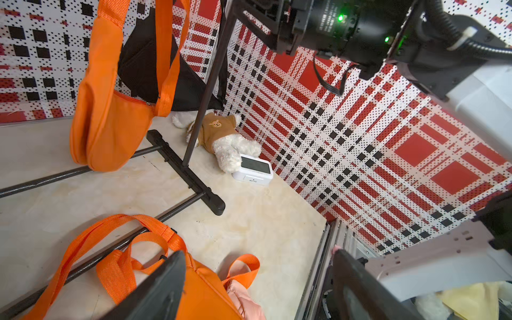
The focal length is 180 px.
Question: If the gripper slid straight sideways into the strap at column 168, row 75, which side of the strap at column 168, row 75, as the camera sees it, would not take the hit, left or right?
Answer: left

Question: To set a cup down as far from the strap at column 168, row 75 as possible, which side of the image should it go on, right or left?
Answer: right

